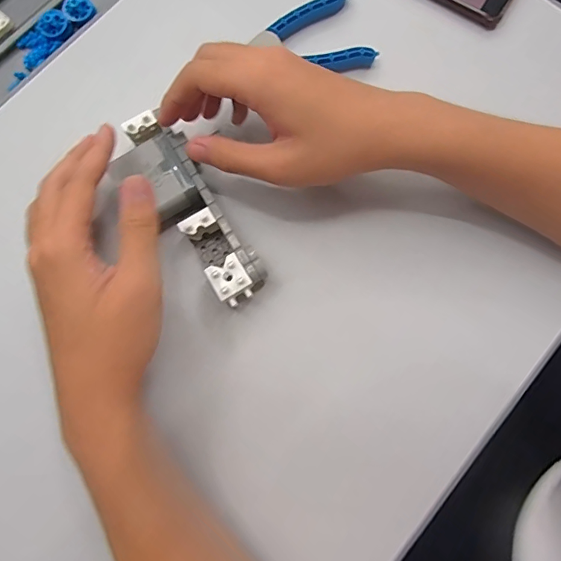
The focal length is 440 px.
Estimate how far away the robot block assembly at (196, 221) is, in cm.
32.1
